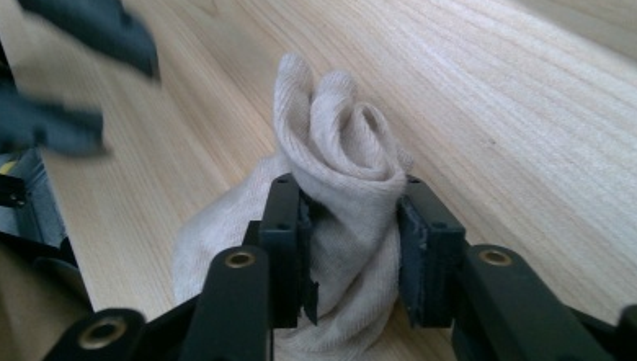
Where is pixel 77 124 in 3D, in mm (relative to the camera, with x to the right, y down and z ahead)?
(-58, -13, 84)

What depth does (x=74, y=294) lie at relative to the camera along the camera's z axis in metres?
0.220

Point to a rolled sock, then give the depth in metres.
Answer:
(337,177), 0.081 metres

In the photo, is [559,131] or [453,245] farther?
[559,131]

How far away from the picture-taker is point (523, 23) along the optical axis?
0.375 feet

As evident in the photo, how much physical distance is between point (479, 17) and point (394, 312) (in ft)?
0.331

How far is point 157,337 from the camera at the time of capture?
5.6 centimetres

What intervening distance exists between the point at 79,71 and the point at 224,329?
0.216 m

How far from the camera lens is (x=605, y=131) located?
3.88 inches

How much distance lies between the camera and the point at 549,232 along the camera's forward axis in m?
0.097

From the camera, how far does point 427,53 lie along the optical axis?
4.90 inches

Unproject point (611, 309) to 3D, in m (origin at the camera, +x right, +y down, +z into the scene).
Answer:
(0.072, 0.032, 0.088)

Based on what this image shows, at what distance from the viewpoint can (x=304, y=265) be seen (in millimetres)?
74

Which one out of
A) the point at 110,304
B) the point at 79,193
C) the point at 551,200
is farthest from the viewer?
the point at 79,193

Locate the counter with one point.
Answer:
(543,103)

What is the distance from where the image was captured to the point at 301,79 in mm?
98

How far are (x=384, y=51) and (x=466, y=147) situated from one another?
4.8 centimetres

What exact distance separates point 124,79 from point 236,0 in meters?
0.073

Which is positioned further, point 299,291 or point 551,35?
point 551,35
